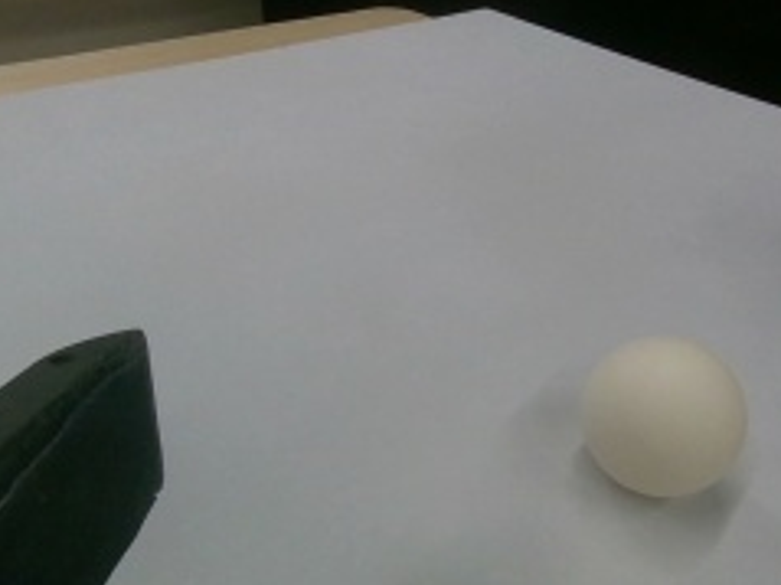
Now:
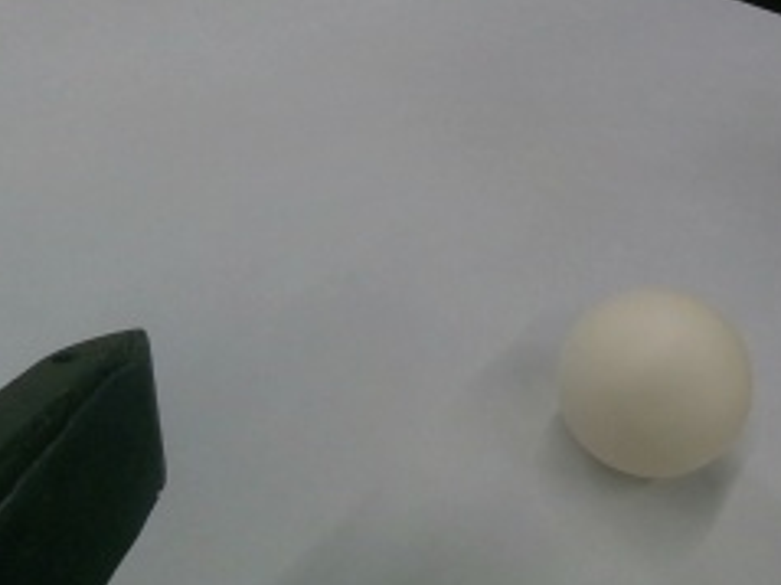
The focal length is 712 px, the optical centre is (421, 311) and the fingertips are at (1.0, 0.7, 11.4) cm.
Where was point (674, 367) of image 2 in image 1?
[680, 397]
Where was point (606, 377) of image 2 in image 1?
[622, 407]
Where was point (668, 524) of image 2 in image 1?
[679, 540]
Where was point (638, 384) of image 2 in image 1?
[650, 412]
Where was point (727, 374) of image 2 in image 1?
[726, 404]
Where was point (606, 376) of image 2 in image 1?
[622, 406]
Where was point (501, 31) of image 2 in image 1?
[524, 122]
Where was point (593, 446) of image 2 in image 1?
[613, 470]
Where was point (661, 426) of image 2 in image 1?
[671, 448]
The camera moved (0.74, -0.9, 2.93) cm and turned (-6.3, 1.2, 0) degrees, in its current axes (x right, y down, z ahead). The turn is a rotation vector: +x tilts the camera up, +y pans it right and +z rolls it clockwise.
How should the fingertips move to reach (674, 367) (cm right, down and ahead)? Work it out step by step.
Match in image 1: (680, 397)
Lens distortion: small
With the camera's turn undone = (680, 397) rotated by (6.3, -1.2, 0) degrees = (661, 318)
Parallax in y = 318 − 367 = -49 px
Pixels from centre = 318 − 311 = 7 px
Depth = (focal length × move down − pixels from centre × move ahead) ÷ parallax = (712 × (-0.9) − 7 × 2.93) ÷ (-49) = (-640.8 − 20.51) ÷ (-49) = -661.31 ÷ (-49) = 13.5 cm
Right of the camera = (x − centre x) × depth ÷ focal length = (674 − 421) × 13.5 ÷ 712 = 4.8 cm
Down from the camera = (y − centre y) × depth ÷ focal length = (367 − 311) × 13.5 ÷ 712 = 1.1 cm
From the fingertips = (right, down, depth) − fingertips = (4.8, 1.1, 13.5) − (1.0, 0.7, 11.4) = (3.8, 0.4, 2.1) cm
Is that point where the fingertips would close? no
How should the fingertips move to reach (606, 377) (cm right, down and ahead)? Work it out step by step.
Match in image 1: (622, 407)
Lens distortion: small
With the camera's turn undone = (622, 407) rotated by (6.3, -1.2, 0) degrees = (604, 328)
Parallax in y = 328 − 377 = -49 px
Pixels from centre = 328 − 311 = 17 px
Depth = (focal length × move down − pixels from centre × move ahead) ÷ parallax = (712 × (-0.9) − 17 × 2.93) ÷ (-49) = (-640.8 − 49.81) ÷ (-49) = -690.61 ÷ (-49) = 14.1 cm
Right of the camera = (x − centre x) × depth ÷ focal length = (606 − 421) × 14.1 ÷ 712 = 3.7 cm
Down from the camera = (y − centre y) × depth ÷ focal length = (377 − 311) × 14.1 ÷ 712 = 1.3 cm
From the fingertips = (right, down, depth) − fingertips = (3.7, 1.3, 14.1) − (1.0, 0.7, 11.4) = (2.7, 0.6, 2.7) cm
Is that point where the fingertips would close? no
